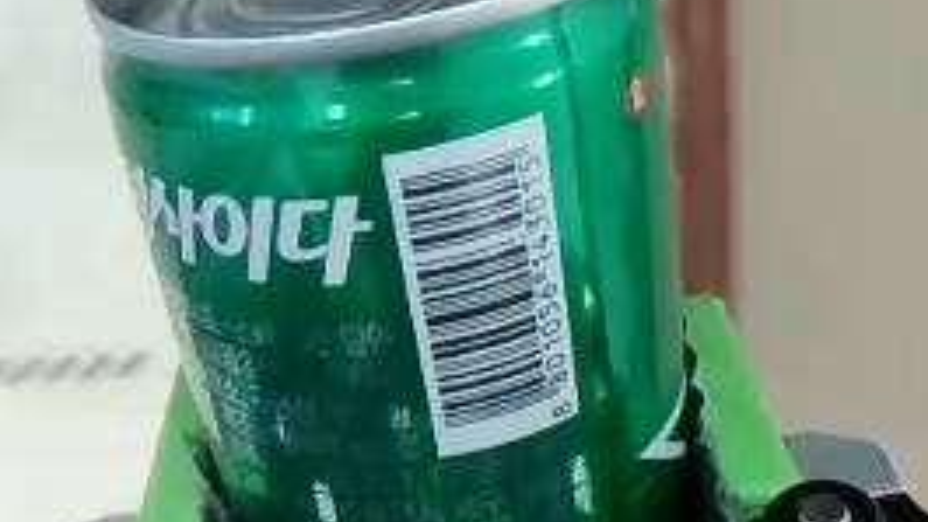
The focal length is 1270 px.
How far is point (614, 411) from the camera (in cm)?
11.4
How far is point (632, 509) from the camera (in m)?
0.118
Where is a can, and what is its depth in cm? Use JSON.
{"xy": [404, 338], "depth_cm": 10.5}
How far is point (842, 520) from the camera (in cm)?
10.0
